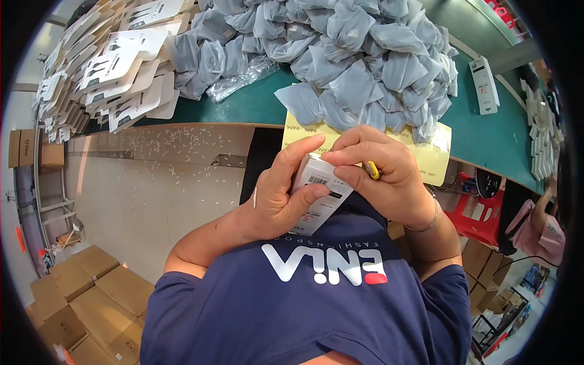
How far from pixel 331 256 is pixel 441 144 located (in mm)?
293

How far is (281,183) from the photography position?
0.596ft

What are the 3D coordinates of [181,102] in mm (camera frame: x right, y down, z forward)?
(-196, -155, 292)

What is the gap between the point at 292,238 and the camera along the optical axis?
0.753 ft

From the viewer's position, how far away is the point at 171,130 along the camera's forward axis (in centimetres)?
108.6

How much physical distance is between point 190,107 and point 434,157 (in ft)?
1.50

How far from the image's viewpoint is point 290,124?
0.927 feet

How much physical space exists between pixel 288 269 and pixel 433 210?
0.18 meters

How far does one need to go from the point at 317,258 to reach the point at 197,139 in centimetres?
109.8

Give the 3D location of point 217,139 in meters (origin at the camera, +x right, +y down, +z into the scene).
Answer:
(-0.397, -0.263, 1.049)

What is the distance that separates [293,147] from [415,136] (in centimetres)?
22.3

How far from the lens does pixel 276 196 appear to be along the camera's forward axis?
18.8cm

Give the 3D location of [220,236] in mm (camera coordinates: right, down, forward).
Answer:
(-90, 73, 246)

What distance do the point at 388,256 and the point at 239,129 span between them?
1.00 meters

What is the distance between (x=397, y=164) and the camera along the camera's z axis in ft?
0.46

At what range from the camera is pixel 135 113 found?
0.719 feet

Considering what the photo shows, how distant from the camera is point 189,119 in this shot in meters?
0.30

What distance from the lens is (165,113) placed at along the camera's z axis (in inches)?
10.77
